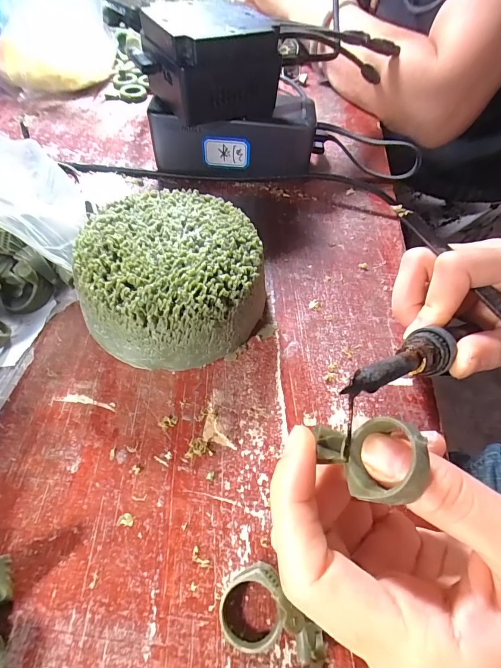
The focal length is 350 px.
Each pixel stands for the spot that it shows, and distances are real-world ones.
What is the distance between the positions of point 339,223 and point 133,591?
0.865ft

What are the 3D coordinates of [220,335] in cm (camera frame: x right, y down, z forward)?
(-1.6, 0.1, 18.6)

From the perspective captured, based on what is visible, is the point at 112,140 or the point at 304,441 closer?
the point at 304,441

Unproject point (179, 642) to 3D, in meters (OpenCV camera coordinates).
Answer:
(-0.027, 0.116, 0.130)

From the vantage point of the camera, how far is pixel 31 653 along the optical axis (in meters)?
0.127

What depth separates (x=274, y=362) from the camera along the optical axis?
202 mm

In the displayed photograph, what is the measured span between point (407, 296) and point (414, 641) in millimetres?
147

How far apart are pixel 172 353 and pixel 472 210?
58.2 centimetres

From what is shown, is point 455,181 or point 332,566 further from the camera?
point 455,181

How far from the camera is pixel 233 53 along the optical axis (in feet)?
0.732

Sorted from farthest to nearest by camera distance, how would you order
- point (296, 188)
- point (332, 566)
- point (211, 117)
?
point (296, 188)
point (211, 117)
point (332, 566)

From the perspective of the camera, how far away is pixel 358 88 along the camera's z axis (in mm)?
373

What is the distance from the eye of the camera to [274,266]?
0.245 meters

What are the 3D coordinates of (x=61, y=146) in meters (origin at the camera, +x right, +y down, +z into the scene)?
(-0.172, -0.171, 0.317)

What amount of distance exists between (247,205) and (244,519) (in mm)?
229

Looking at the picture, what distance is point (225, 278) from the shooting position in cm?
17.6

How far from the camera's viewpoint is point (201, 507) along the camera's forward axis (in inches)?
6.17

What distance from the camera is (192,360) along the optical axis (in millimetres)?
190

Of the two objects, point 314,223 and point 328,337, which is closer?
point 328,337

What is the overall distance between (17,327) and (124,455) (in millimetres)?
107

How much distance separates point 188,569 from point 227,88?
28.1 centimetres

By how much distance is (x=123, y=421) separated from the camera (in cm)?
17.7

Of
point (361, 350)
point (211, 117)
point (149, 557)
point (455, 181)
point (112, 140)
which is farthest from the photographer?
point (455, 181)
